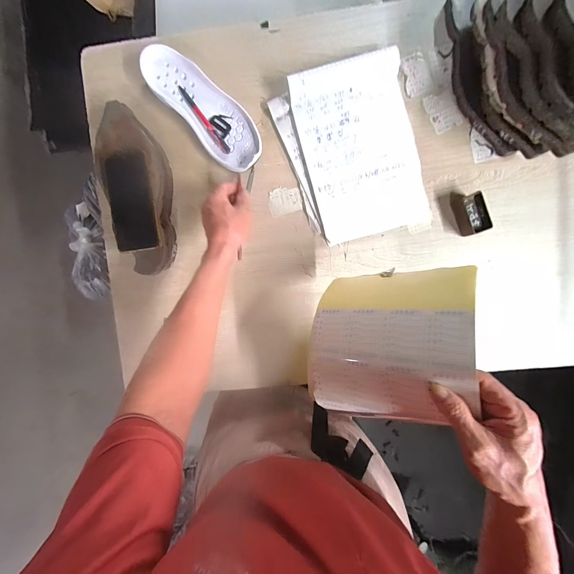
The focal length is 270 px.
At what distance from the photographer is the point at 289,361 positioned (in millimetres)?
514

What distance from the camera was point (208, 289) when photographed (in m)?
0.354

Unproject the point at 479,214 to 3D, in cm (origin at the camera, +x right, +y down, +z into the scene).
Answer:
(33.3, -12.6, 46.2)

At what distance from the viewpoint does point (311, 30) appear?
0.487 metres

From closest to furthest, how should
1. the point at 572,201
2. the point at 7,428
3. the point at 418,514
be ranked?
the point at 572,201
the point at 418,514
the point at 7,428

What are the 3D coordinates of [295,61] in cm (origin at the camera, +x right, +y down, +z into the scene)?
(1.5, -41.3, 48.7)

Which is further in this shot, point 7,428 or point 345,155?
point 7,428

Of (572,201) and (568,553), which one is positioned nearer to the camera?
(572,201)

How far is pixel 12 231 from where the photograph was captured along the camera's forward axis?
1383 mm

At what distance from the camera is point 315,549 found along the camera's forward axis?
0.756 ft

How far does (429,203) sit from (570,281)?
11.61 inches

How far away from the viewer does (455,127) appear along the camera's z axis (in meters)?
0.482

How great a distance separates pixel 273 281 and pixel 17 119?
1612 millimetres

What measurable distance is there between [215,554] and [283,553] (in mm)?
56

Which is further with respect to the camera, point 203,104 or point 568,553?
point 568,553

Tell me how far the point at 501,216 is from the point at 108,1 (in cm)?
131.5

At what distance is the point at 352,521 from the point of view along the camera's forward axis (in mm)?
273

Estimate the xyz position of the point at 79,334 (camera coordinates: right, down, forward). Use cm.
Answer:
(-110.5, 25.2, 141.5)

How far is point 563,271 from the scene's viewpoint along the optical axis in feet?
1.587

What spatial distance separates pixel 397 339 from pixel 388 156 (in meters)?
0.346

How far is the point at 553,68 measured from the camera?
34.1cm

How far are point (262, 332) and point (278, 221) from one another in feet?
0.703

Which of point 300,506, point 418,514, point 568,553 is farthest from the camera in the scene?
point 418,514
